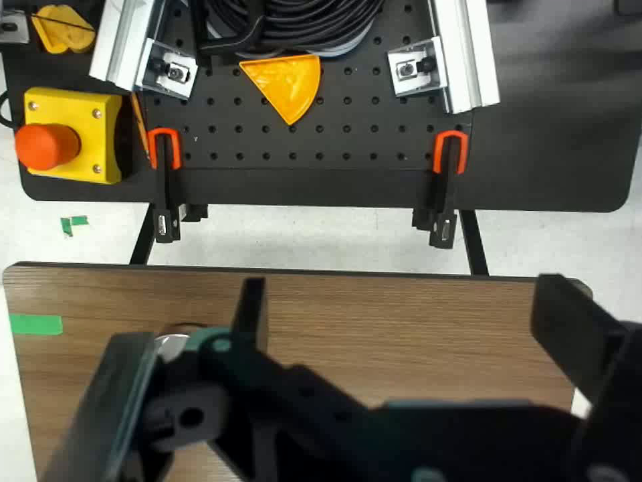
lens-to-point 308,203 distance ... 19.7 in.
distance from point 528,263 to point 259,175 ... 38.4 in.
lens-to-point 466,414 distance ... 3.8 in.
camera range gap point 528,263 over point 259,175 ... 30.1 in.
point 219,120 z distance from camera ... 18.6 in.
